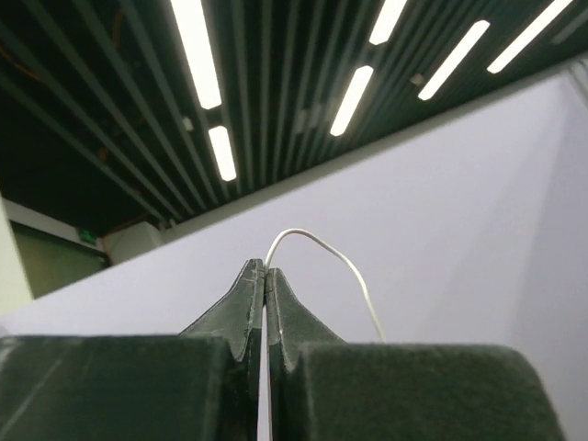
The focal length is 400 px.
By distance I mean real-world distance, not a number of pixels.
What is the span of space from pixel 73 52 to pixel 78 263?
2019mm

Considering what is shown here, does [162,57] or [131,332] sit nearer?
[131,332]

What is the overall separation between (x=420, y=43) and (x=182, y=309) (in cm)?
305.6

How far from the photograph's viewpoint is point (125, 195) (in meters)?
3.229

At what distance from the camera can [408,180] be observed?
76.0 cm

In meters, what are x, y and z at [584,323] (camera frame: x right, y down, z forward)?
(0.516, 0.184, 0.732)

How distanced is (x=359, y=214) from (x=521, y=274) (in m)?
0.311

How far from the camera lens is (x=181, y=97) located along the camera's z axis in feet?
8.095

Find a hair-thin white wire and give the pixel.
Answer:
(354, 268)

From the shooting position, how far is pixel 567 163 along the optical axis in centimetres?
78.6

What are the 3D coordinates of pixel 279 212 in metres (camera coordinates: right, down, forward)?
(-0.027, -0.014, 0.729)

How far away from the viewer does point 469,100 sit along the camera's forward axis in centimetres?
428.2

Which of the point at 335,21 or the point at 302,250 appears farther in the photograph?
the point at 335,21

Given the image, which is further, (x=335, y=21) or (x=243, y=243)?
(x=335, y=21)

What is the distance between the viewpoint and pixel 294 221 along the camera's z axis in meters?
0.728

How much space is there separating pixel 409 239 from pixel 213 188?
3.357m

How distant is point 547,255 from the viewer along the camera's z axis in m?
0.751

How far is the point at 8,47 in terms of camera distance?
1.506 meters
